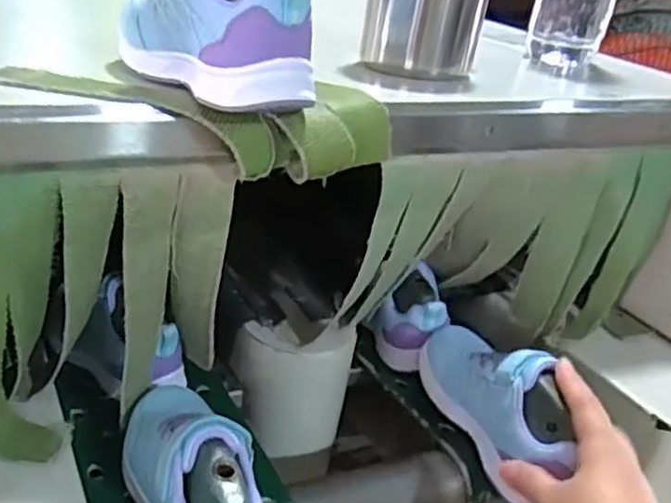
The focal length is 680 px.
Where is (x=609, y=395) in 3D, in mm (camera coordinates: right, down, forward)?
(218, 119, 572)

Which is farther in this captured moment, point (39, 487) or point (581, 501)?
point (581, 501)

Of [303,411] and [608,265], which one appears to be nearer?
[303,411]

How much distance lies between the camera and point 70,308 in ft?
1.311

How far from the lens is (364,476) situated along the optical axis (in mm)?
512

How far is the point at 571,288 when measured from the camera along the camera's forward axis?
0.629m

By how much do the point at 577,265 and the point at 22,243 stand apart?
0.460 meters

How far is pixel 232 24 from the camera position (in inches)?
14.00

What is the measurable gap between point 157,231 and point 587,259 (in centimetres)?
38.6

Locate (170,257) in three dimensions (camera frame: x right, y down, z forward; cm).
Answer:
(-10.9, 0.5, 43.9)

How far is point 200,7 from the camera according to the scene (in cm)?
37.5

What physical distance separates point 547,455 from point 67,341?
335 millimetres

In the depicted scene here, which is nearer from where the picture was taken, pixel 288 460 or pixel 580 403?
pixel 580 403

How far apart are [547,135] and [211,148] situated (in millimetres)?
262

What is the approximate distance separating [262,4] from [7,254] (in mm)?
192

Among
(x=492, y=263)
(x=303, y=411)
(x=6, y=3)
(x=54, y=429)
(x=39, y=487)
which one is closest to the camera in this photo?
(x=39, y=487)

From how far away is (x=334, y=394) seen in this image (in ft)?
1.932

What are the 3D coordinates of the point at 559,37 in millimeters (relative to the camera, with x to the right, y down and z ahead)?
(195, -186, 665)

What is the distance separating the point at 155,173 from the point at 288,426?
0.272 meters

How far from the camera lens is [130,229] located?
40.0cm

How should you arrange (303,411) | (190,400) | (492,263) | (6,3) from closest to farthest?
(190,400) < (303,411) < (492,263) < (6,3)

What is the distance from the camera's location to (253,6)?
350 millimetres

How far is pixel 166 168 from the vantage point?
1.302 feet
